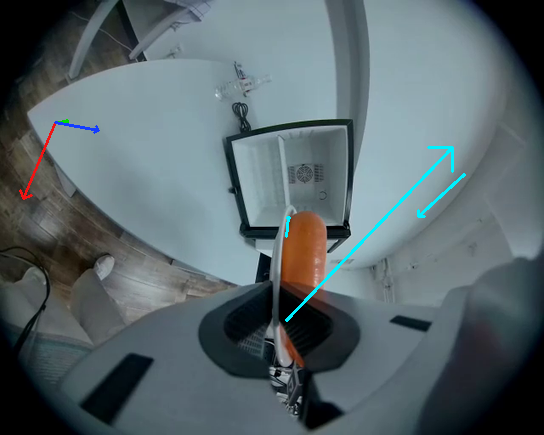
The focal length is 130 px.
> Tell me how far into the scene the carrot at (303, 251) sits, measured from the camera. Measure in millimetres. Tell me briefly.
119mm, roughly.
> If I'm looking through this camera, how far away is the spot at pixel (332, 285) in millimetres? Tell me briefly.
About 3134mm from the camera.
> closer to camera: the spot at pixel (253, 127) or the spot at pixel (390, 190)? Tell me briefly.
The spot at pixel (253, 127), I think.
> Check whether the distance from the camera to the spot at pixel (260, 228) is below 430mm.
no
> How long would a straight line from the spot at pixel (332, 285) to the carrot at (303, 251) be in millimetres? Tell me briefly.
Around 3898mm, point to point.
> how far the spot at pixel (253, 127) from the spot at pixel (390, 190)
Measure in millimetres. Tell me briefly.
roughly 1368mm
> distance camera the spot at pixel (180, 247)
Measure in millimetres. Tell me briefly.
284mm or so.
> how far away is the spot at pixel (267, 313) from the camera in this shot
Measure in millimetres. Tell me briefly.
Somewhere near 97mm.
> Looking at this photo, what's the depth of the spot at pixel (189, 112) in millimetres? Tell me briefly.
Approximately 276mm.
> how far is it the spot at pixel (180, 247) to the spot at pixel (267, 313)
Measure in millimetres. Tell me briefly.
approx 297mm
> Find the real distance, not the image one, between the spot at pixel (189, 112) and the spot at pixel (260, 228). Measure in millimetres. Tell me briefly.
512mm or so.
